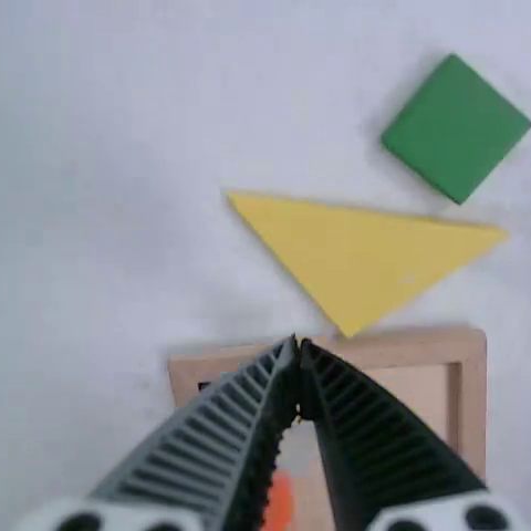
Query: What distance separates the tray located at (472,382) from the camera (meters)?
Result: approximately 0.19 m
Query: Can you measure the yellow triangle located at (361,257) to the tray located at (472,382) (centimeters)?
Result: approximately 7 cm
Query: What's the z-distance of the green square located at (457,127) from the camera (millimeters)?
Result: approximately 156 mm
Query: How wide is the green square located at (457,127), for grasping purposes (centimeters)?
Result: approximately 3 cm
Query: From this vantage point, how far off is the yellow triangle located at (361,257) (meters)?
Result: approximately 0.17 m
